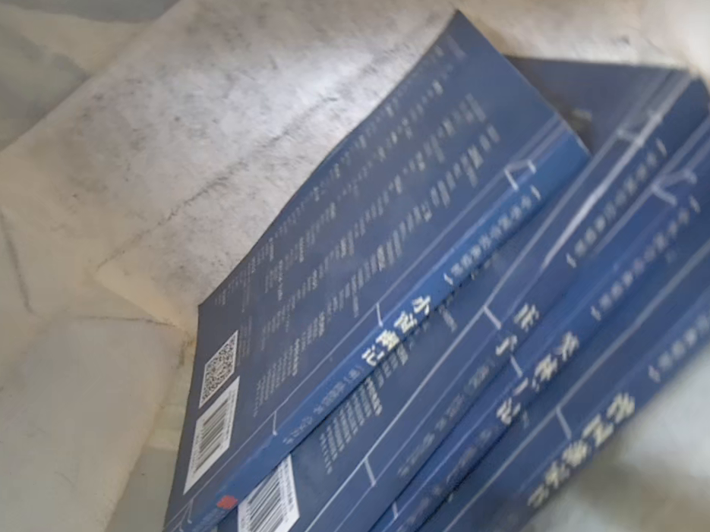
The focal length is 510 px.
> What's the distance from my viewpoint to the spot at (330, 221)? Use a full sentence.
Seen from the camera, the spot at (330, 221) lies at a depth of 20.2 cm.
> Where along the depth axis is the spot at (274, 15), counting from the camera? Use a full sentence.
Measured from the camera, the spot at (274, 15) is 20.2 cm away.
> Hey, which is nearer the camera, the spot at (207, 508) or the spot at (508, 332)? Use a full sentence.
Looking at the spot at (207, 508) and the spot at (508, 332), the camera sits closer to the spot at (508, 332).
